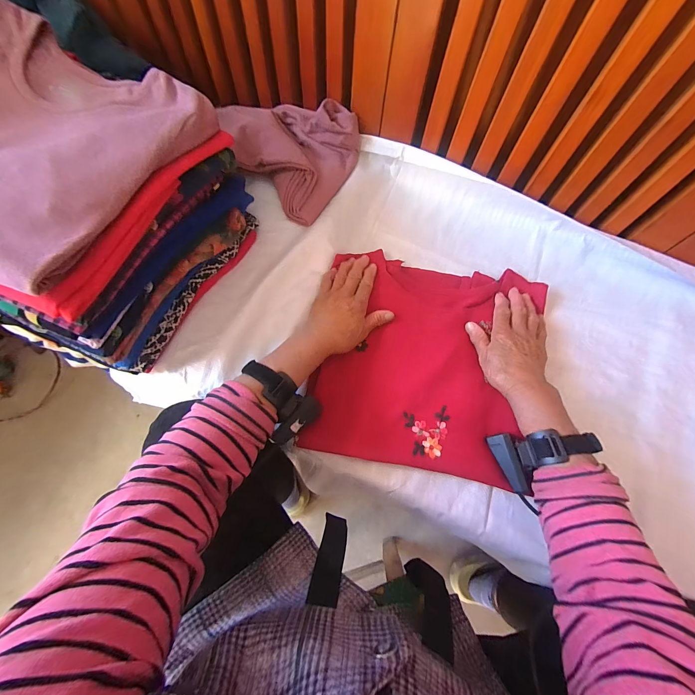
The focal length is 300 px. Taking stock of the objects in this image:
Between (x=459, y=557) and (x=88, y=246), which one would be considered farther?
(x=459, y=557)

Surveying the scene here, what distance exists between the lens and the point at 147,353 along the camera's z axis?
40.2cm

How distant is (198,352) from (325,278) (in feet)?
0.70

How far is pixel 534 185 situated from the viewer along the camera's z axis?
462mm

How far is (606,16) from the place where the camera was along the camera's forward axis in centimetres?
30.7

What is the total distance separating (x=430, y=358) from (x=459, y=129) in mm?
343

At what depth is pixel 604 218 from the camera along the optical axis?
462mm

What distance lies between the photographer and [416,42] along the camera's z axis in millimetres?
384

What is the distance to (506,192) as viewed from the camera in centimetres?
48.9

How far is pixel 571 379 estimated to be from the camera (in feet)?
1.42

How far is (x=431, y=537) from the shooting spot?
27.95 inches

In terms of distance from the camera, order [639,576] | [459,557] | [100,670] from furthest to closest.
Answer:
1. [459,557]
2. [639,576]
3. [100,670]

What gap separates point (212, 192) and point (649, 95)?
52.7cm

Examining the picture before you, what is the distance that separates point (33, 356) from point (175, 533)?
36.74 inches

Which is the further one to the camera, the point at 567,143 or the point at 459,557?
the point at 459,557

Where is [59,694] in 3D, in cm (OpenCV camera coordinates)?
(-13.1, 15.8, 13.7)

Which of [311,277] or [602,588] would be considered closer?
[602,588]

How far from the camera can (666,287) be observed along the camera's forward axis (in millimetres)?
457

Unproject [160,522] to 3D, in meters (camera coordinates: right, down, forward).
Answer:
(-0.138, 0.130, 0.223)

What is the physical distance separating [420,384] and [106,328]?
0.38 metres

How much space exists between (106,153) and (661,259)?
29.32 inches

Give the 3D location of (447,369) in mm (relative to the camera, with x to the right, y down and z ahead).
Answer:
(138, 30, 415)

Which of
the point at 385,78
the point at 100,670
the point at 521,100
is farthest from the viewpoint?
the point at 385,78
